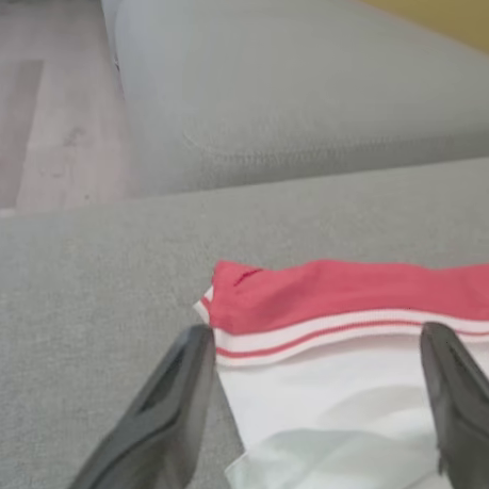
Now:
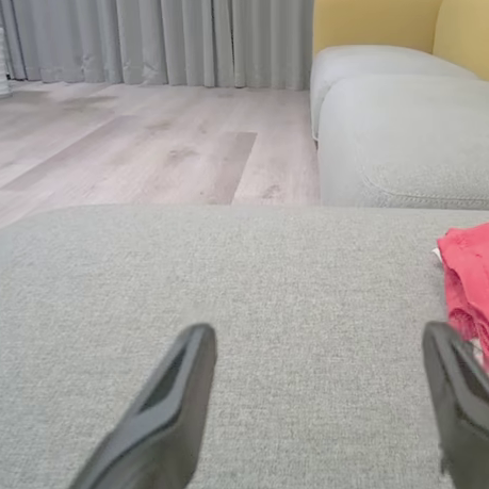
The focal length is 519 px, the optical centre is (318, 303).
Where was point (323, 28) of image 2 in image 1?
out of view
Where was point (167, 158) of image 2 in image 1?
out of view
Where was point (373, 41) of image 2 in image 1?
out of view
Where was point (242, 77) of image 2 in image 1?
out of view
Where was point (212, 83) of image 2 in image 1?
out of view
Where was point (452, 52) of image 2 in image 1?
out of view
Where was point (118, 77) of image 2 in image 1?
out of view
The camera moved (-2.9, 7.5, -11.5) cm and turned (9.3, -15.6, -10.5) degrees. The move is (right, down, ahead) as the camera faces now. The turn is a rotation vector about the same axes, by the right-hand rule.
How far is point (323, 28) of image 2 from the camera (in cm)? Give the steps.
Match in image 1: out of view, so can't triangulate
Depth ~ 255.4 cm
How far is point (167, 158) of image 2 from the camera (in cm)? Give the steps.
Match in image 1: out of view, so can't triangulate
Depth ~ 187.9 cm
